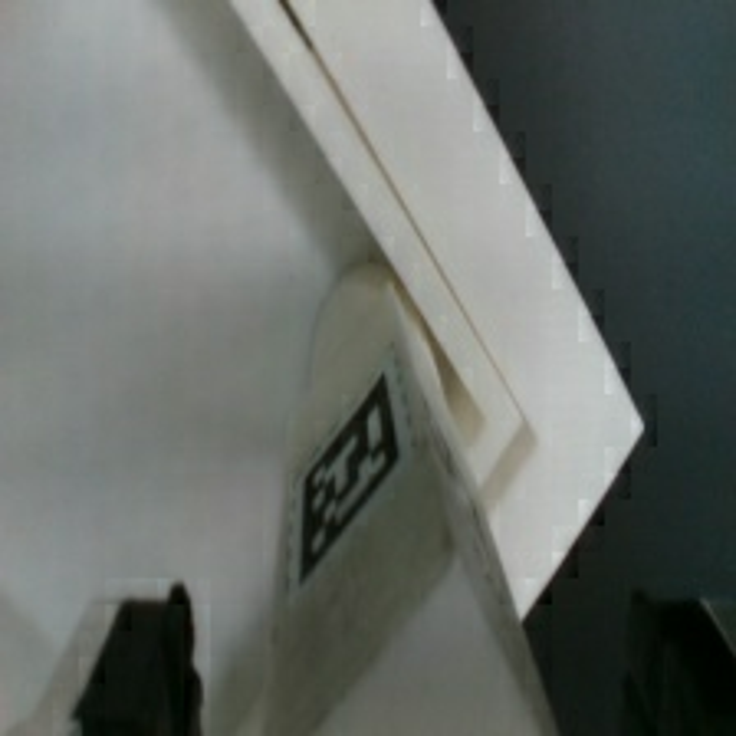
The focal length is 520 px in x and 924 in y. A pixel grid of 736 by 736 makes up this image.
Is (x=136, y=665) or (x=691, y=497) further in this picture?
(x=691, y=497)

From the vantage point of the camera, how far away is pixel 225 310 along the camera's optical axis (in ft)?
0.466

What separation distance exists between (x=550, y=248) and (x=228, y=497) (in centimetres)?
9.8

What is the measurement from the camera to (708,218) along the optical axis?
151 millimetres

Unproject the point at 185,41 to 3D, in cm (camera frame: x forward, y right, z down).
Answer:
(12.8, -4.6, -4.4)

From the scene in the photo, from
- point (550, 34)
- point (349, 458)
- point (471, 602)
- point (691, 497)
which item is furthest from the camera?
point (691, 497)

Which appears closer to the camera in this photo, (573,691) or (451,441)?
(451,441)

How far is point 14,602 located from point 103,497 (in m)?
0.035

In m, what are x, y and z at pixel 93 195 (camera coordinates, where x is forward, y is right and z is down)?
(0.133, -0.072, -0.024)

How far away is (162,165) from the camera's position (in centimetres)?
13.3

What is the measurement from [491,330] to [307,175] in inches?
2.09

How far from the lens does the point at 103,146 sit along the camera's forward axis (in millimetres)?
131

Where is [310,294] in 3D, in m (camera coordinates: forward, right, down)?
(0.143, -0.017, -0.011)

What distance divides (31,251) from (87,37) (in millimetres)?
35

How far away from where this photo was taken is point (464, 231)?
0.116 meters

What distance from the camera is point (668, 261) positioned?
152 millimetres

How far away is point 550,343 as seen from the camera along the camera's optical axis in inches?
4.87

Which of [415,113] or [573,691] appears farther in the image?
[573,691]

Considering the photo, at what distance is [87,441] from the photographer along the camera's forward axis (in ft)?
0.480

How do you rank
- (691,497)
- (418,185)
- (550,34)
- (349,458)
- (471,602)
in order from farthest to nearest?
1. (691,497)
2. (550,34)
3. (418,185)
4. (349,458)
5. (471,602)

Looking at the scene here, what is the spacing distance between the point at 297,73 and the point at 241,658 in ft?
0.354

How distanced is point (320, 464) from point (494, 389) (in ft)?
0.156

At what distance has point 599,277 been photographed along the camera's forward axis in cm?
15.2
